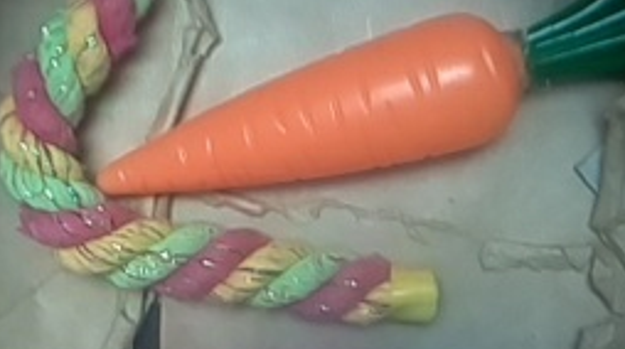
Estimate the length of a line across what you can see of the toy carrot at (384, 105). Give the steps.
Actual span ≈ 2.7 cm
Edges: (367, 43), (401, 163)
Apparent span = √((401 - 367)² + (163 - 43)²) = 125 px
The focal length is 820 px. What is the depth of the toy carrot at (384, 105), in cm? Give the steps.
Depth = focal length × actual span / apparent span = 820 × 2.7 / 125 = 17.7 cm
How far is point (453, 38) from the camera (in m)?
0.168
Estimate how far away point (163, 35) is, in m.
0.196
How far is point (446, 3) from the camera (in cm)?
18.8
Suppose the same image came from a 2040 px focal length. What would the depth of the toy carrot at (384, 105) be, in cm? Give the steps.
Depth = focal length × actual span / apparent span = 2040 × 2.7 / 125 = 44.1 cm
